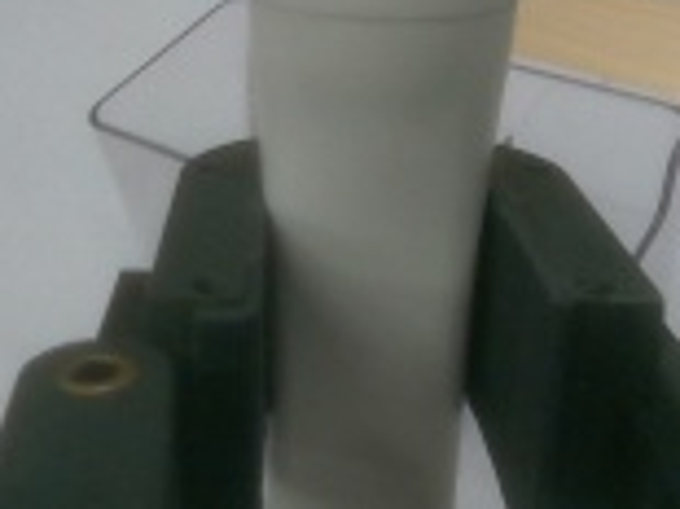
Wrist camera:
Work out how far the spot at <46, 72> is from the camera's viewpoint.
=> Approximately 0.431 metres.
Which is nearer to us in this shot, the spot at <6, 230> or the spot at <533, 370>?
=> The spot at <533, 370>.
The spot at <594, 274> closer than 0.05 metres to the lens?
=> No.
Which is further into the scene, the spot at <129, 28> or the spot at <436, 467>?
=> The spot at <129, 28>.
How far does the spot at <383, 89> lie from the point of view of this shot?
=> Approximately 0.079 metres.
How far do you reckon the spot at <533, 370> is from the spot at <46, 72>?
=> Approximately 0.395 metres.
